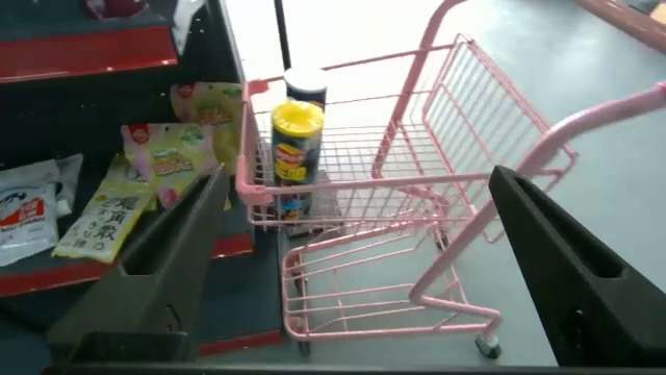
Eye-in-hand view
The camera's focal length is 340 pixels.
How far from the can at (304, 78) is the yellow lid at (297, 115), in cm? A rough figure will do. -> 10 cm
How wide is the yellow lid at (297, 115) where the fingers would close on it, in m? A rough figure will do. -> 0.06 m
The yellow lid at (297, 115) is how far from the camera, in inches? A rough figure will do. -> 17 in
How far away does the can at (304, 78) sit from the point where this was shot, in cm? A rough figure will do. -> 52 cm
